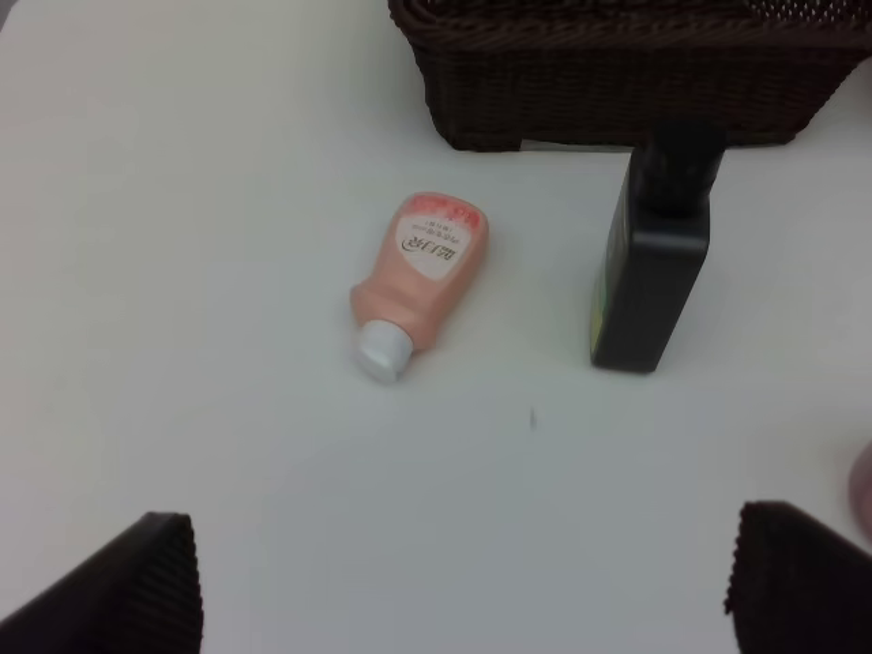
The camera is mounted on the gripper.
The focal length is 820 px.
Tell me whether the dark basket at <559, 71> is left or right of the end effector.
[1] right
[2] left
1
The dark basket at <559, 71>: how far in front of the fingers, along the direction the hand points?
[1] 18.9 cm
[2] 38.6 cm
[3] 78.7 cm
2
